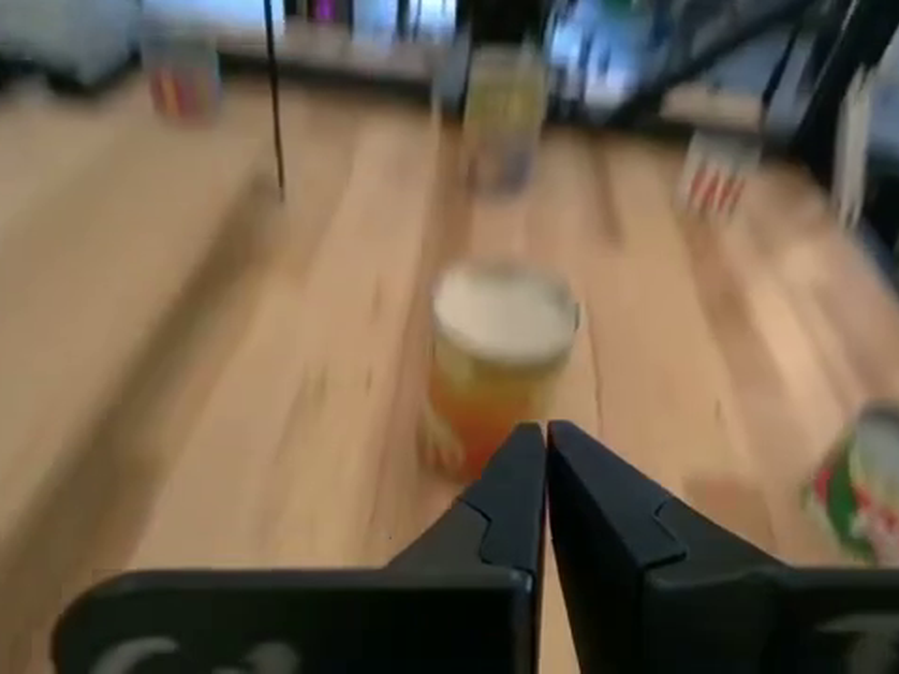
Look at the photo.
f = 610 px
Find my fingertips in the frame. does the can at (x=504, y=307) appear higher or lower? higher
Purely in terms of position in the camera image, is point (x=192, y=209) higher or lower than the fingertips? higher
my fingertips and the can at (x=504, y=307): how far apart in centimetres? around 15.8 cm
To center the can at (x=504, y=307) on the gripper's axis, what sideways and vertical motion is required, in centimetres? 0.3 cm to the left and 2.0 cm down
